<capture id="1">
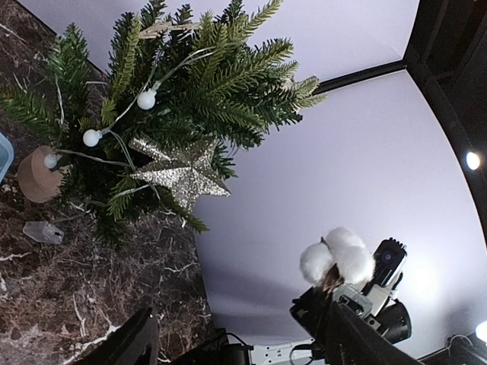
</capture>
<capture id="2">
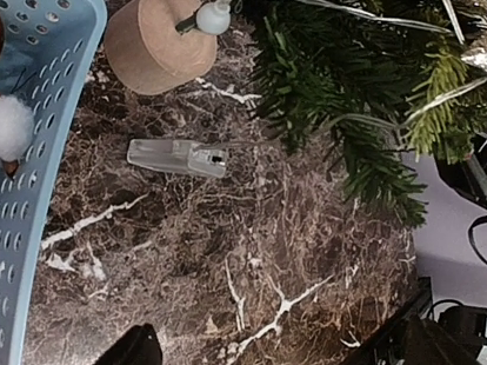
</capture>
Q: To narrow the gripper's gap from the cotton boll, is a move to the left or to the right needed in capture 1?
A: Right
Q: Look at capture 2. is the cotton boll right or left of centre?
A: Left
